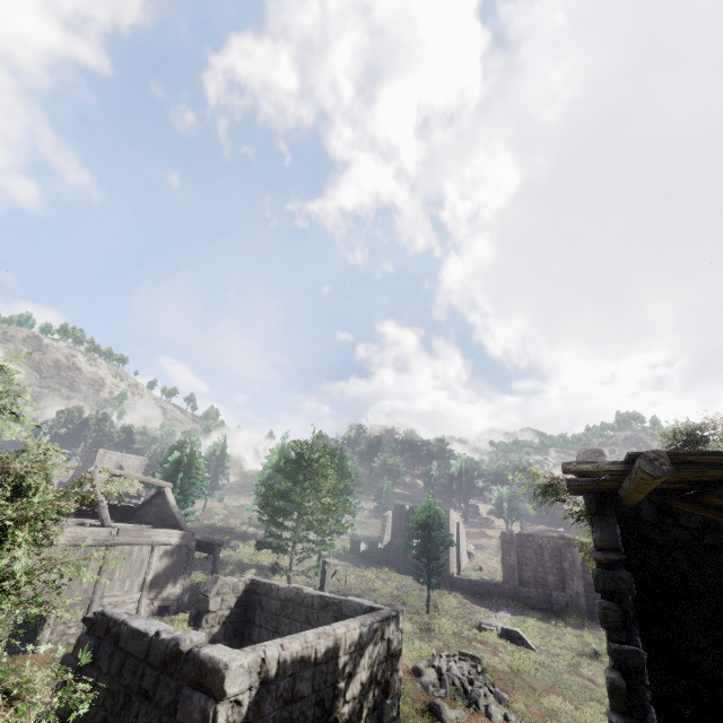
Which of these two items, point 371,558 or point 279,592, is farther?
point 371,558

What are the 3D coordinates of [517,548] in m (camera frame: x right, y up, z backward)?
(14.49, -17.31, -33.47)

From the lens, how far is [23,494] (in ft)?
30.9

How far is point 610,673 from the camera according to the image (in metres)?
4.99

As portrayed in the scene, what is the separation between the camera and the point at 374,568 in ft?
112

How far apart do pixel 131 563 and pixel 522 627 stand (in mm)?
25721

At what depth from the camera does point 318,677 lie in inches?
267

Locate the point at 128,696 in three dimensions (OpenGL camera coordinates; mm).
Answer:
(-3867, -5552, -5992)

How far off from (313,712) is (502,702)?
551 inches

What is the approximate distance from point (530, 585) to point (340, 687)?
32003 millimetres

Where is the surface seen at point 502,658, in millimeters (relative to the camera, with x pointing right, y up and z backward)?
(7854, -16560, -20188)

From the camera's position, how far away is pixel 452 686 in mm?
15859

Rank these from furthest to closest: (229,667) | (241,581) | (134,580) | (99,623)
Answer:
(134,580)
(241,581)
(99,623)
(229,667)

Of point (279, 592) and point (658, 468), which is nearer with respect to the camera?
point (658, 468)

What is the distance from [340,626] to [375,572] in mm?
29305

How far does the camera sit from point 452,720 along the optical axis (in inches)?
513

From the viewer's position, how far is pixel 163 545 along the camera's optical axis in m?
20.7

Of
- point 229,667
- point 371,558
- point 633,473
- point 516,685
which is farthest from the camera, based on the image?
point 371,558

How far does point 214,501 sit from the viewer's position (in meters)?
75.9

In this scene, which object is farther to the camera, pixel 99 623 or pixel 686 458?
pixel 99 623

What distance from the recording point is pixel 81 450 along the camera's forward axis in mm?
71938

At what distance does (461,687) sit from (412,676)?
213cm

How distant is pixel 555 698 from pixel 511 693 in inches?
76.5
